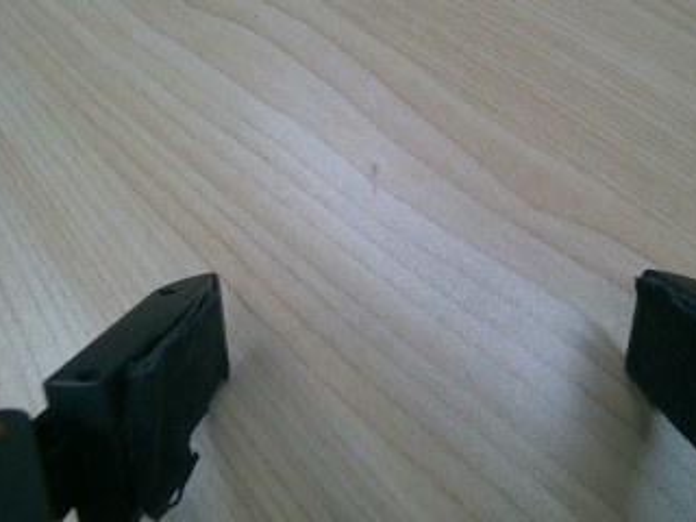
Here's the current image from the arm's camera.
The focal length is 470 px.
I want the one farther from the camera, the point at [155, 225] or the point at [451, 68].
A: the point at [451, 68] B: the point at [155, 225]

A: the point at [451, 68]

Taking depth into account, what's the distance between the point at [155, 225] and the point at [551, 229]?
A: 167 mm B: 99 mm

B: 99 mm

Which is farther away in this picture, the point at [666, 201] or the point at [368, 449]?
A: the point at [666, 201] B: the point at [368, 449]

A: the point at [666, 201]

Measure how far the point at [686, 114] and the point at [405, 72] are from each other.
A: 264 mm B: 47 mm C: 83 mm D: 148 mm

C: 83 mm

